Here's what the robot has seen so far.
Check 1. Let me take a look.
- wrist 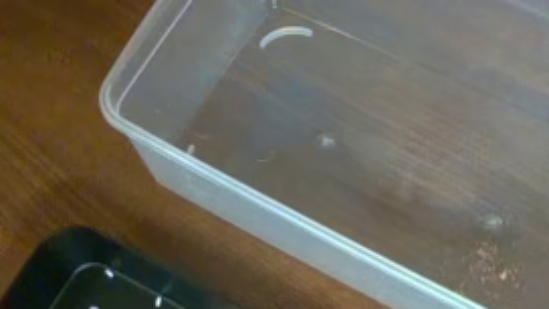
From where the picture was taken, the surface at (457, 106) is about 45cm away.
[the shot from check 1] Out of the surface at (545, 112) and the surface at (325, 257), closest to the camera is the surface at (325, 257).
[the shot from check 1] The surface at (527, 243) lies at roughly 40cm from the camera.
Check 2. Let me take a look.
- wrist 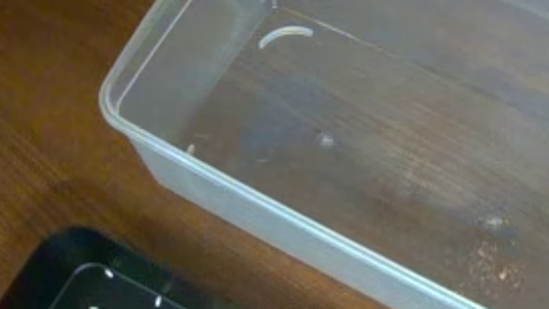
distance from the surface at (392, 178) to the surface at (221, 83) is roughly 14cm
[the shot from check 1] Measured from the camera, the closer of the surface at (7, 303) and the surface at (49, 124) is the surface at (7, 303).
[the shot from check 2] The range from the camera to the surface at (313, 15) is 48cm.
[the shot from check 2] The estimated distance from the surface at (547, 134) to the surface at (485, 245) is 9cm.
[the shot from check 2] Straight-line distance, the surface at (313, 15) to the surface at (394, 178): 14cm.
